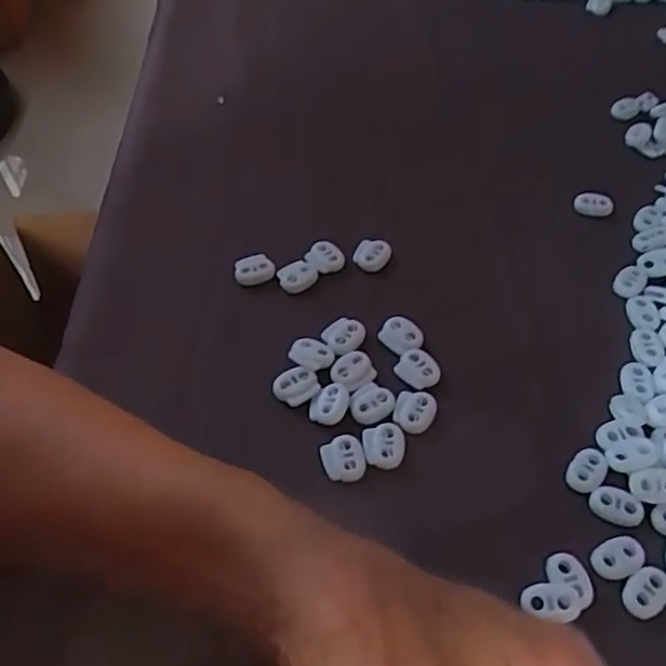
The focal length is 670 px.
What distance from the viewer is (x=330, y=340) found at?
34.9 cm

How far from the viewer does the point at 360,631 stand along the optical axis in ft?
0.59

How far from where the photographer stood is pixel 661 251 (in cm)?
38.3

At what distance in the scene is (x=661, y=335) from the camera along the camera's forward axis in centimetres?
35.1

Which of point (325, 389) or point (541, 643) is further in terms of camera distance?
point (325, 389)

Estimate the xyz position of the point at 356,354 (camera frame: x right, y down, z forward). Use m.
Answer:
(0.012, 0.011, 0.342)

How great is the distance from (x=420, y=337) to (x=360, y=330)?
31 mm

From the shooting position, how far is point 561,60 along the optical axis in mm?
572

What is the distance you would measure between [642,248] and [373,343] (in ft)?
0.57

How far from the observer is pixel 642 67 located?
55.0 centimetres

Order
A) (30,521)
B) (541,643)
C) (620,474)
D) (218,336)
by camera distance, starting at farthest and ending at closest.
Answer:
1. (218,336)
2. (620,474)
3. (30,521)
4. (541,643)

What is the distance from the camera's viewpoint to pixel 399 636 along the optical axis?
0.18 m

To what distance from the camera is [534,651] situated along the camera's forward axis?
0.18 meters

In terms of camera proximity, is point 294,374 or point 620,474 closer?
point 620,474

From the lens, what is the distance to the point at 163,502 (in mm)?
230

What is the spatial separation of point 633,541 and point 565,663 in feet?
0.40

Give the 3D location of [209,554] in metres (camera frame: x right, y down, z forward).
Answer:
(-0.040, 0.071, 0.216)

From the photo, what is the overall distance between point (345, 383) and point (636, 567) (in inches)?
5.87

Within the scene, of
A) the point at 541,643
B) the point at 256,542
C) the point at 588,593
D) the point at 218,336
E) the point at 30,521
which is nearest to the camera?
the point at 541,643

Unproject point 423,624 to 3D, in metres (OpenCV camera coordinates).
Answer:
(0.024, 0.078, 0.179)

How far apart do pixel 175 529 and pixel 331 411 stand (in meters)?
0.11

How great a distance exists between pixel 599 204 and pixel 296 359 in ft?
0.71

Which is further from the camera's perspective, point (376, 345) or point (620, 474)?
point (376, 345)
